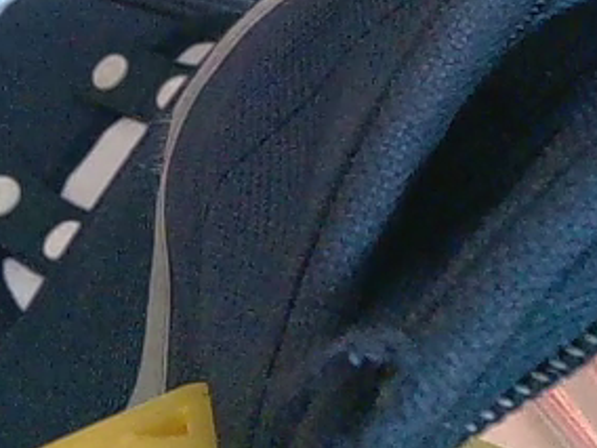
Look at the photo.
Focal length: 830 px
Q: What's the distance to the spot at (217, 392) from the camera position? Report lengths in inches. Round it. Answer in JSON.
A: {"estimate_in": 3}
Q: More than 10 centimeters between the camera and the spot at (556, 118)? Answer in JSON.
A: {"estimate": false}
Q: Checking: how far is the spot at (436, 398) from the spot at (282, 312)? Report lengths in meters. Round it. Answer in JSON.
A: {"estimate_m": 0.02}
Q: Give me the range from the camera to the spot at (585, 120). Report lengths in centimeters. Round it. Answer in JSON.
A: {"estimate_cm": 7}
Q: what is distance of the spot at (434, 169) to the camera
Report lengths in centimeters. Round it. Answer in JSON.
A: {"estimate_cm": 7}
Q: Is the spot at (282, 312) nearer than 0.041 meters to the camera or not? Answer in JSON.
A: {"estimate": false}
